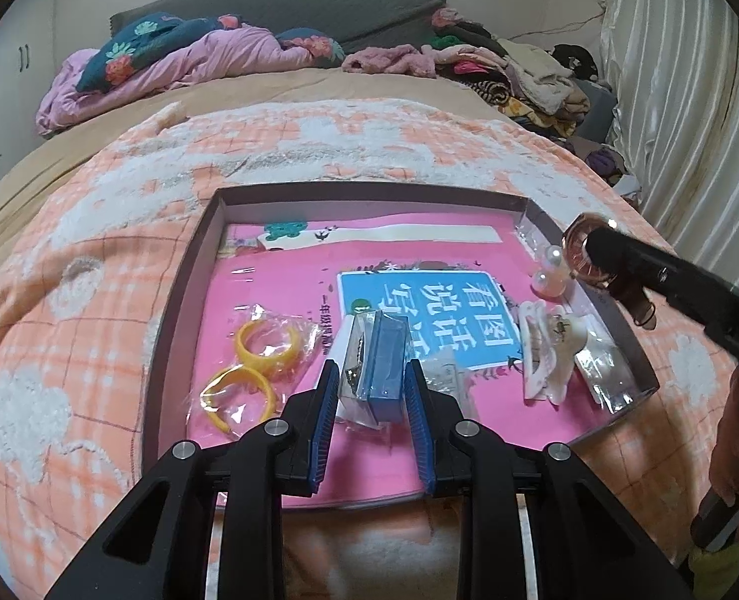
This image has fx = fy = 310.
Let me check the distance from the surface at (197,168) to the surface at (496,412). 39.8 centimeters or so.
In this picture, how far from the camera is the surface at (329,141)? The depth is 40.4 centimeters.
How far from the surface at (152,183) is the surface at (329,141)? Roughly 25.5 centimeters.
